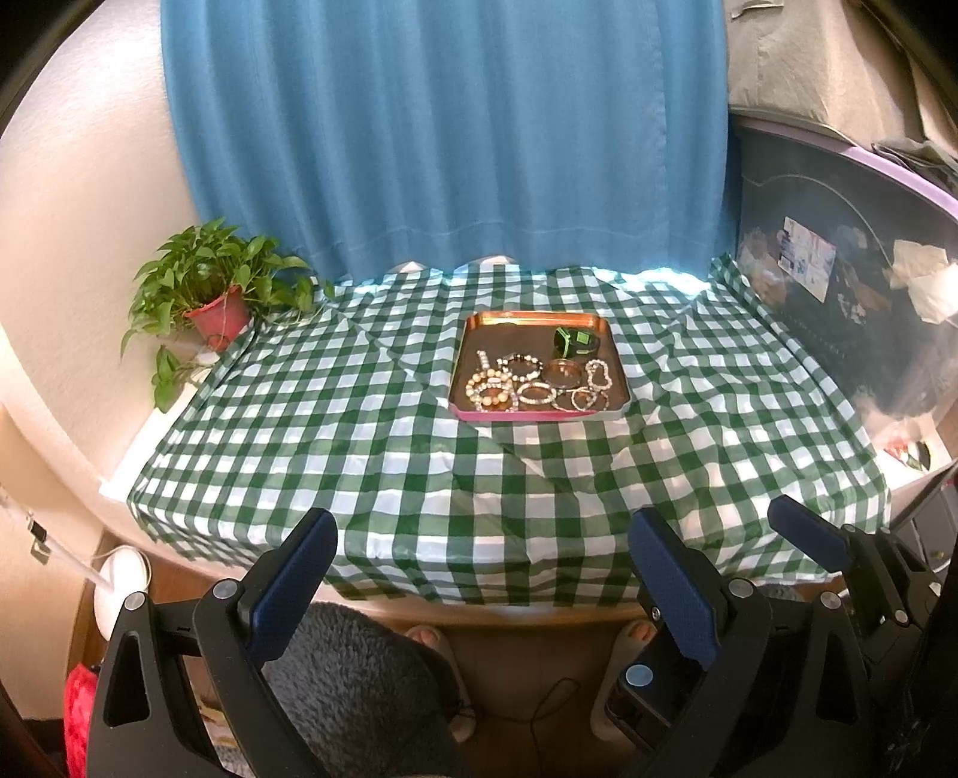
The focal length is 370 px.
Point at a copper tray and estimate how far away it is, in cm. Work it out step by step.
Position in the image: (509, 336)
Edge pixels: (454, 366), (622, 366)
Size in pixels = 622 - 454 = 168 px
Real size ~ 26.2 cm
Distance = focal length * real size / size in pixels = 370 * 26.2 / 168 = 57.7 cm
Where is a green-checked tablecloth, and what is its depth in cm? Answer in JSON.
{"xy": [360, 449], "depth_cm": 46.9}
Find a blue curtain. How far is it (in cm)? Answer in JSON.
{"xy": [443, 132], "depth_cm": 58.3}
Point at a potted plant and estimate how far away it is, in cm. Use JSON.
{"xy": [210, 282], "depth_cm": 58.1}
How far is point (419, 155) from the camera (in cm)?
61.3
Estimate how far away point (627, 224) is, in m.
0.656
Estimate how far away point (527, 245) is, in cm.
73.2
